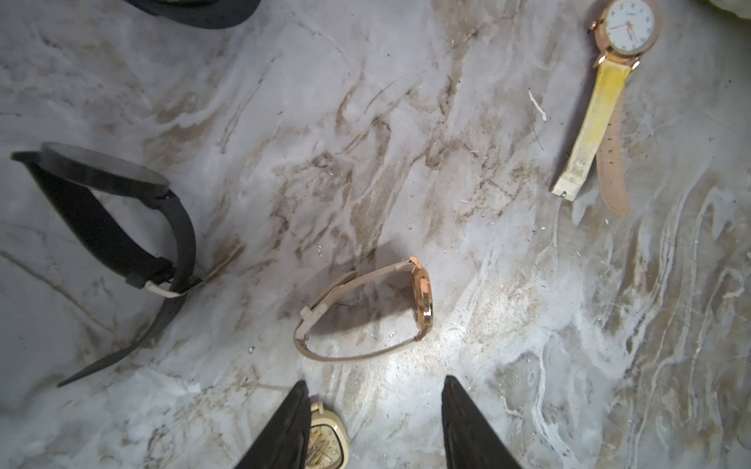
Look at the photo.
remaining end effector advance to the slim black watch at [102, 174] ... 3.8 cm
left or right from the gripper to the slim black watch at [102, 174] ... left
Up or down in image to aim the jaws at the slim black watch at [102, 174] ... up
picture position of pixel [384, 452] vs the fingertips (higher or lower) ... lower
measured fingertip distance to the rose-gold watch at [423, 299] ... 4.5 cm
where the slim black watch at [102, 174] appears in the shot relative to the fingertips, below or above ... above
